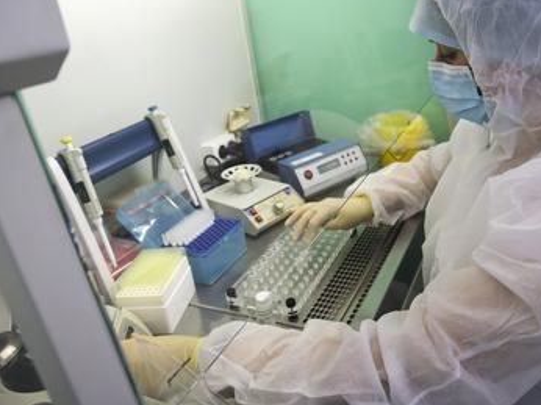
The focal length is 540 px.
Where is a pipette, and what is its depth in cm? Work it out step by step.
Pixel: (86, 196)
Opposite edges: (64, 136), (114, 269)
Size in pixels = √((114 − 64)² + (269 − 136)²) = 142 px
True size ≈ 21.8 cm
Distance from the camera = focal length × true size / size in pixels = 540 × 21.8 / 142 = 82.9 cm
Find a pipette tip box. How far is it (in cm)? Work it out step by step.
Pixel: (157, 288)
Opposite edges: (150, 330), (166, 249)
Size in pixels = √((166 − 150)² + (330 − 249)²) = 83 px
True size ≈ 11.5 cm
Distance from the camera = focal length × true size / size in pixels = 540 × 11.5 / 83 = 74.8 cm
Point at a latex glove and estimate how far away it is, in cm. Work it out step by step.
Pixel: (330, 215)
Opposite edges: (286, 224), (371, 207)
Size in pixels = √((371 − 286)² + (224 − 207)²) = 87 px
True size ≈ 14.6 cm
Distance from the camera = focal length × true size / size in pixels = 540 × 14.6 / 87 = 90.6 cm
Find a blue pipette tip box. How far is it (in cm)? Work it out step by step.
Pixel: (216, 250)
Opposite edges: (194, 279), (238, 222)
Size in pixels = √((238 − 194)² + (279 − 222)²) = 72 px
True size ≈ 11.4 cm
Distance from the camera = focal length × true size / size in pixels = 540 × 11.4 / 72 = 85.5 cm
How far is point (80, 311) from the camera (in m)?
0.385
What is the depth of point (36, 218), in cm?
36.4
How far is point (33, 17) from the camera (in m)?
0.339
